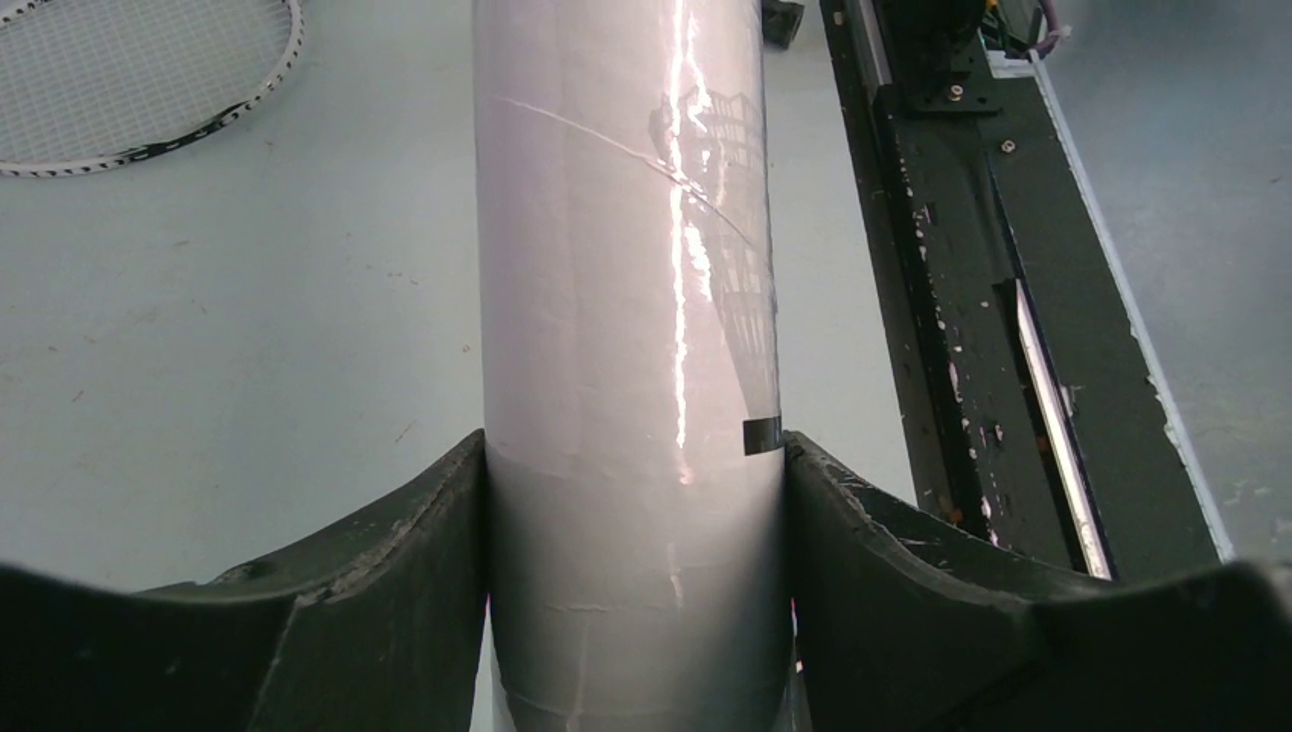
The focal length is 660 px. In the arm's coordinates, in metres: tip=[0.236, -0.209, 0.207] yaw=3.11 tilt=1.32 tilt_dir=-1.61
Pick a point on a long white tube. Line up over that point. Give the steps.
Long white tube: pixel (625, 247)
Going straight down, the gripper lands at: (642, 446)
Gap right in the picture ≈ -0.003 m
Gap up in the picture ≈ 0.016 m
Picture right, in the arm's axes = (cos(yaw), sin(yaw)) = (cos(3.11), sin(3.11)) = (-1.000, 0.032)
Picture up, in the arm's axes = (-sin(yaw), cos(yaw)) = (-0.032, -1.000)
Move = gap right * picture right + gap up * picture up = -0.003 * (-1.000, 0.032) + 0.016 * (-0.032, -1.000) = (0.002, -0.016) m
New position = tip + move = (0.236, -0.209) + (0.002, -0.016) = (0.238, -0.225) m
Length of the move = sqrt(0.002^2 + (-0.016)^2) = 0.016 m
Already lined up (within 0.02 m)? 0.016 < 0.02, so yes
